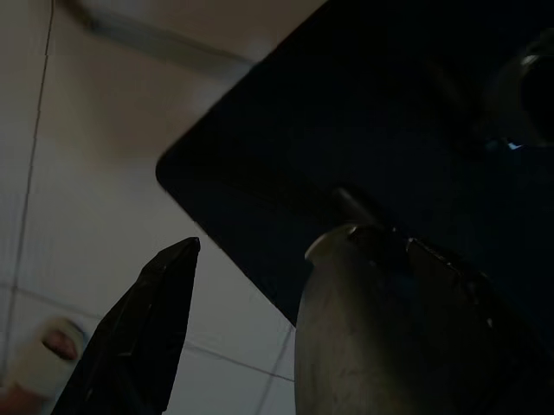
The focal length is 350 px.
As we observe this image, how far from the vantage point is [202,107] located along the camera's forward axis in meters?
0.620

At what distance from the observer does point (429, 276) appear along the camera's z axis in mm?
96

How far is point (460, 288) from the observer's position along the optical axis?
0.080 m

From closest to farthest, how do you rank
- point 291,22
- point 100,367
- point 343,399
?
point 100,367, point 343,399, point 291,22

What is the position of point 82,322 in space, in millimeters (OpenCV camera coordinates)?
(-421, 248, 744)

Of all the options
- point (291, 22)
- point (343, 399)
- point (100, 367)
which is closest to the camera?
point (100, 367)

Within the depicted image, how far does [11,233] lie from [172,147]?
1.326 ft

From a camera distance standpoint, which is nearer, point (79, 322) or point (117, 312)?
point (117, 312)

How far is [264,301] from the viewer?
68.6cm

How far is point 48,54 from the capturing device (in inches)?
24.28

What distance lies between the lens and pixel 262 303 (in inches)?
26.94

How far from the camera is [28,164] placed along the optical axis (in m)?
0.674

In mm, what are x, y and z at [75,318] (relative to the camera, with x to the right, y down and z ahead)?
(-437, 240, 745)

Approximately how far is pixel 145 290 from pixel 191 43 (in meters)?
0.608

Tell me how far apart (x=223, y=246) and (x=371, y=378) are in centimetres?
58.6

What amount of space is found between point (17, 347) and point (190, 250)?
36.27 inches

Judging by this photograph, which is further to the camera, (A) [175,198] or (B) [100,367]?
(A) [175,198]

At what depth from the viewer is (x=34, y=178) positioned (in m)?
0.680

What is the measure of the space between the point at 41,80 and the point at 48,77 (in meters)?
0.016

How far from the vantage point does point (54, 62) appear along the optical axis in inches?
24.42

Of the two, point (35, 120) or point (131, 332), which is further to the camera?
point (35, 120)

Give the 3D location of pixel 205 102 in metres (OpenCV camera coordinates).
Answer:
(-0.127, -0.188, 0.617)

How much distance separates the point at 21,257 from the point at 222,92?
1.773 ft
